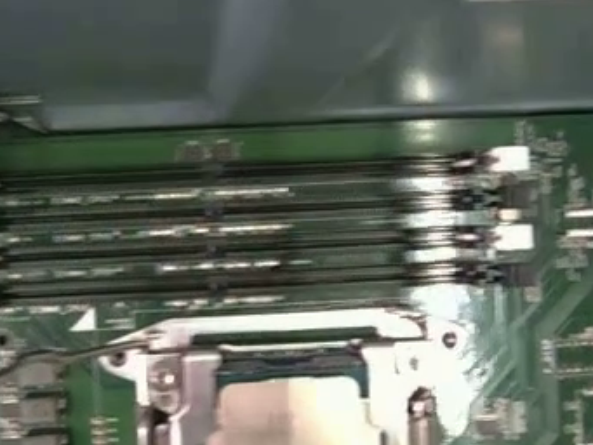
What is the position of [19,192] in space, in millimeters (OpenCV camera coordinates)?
(-77, -9, 183)

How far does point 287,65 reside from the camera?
0.132 m

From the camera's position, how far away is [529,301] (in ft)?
0.687

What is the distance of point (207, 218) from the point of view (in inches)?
7.58

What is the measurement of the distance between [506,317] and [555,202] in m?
0.036

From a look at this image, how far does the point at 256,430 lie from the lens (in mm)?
188

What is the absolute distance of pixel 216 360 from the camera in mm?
189

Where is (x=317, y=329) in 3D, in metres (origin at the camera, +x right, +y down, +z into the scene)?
(0.005, 0.030, 0.197)

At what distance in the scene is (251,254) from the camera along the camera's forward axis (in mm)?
195

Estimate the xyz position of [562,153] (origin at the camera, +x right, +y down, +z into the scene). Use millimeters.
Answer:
(76, -20, 211)

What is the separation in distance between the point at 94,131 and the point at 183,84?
5.4 cm

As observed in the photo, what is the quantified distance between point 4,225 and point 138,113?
0.159 ft

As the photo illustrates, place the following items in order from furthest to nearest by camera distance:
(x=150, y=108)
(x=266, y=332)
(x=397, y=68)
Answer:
(x=266, y=332)
(x=150, y=108)
(x=397, y=68)

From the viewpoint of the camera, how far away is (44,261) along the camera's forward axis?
0.185 m

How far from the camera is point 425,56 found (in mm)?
135

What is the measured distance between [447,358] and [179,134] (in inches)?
3.93

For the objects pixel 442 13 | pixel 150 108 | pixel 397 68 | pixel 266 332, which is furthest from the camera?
pixel 266 332

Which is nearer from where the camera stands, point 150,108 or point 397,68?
point 397,68

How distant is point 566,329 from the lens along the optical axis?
211mm

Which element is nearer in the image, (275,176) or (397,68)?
(397,68)

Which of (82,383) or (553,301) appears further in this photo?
(553,301)

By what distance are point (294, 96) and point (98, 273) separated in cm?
7.4

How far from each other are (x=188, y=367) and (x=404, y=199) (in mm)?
77
